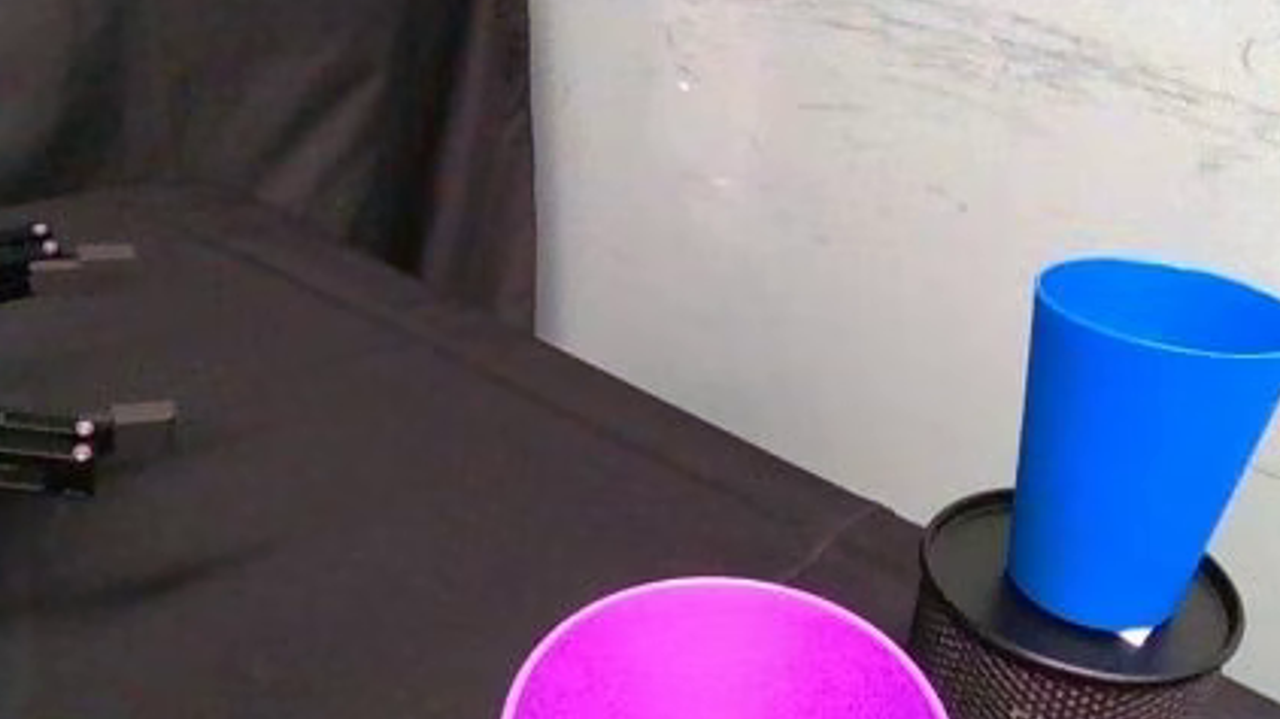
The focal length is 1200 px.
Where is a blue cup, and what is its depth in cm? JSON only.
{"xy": [1163, 362], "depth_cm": 26.2}
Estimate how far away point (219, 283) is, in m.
0.694
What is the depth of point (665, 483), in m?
0.535
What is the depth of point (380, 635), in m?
0.432
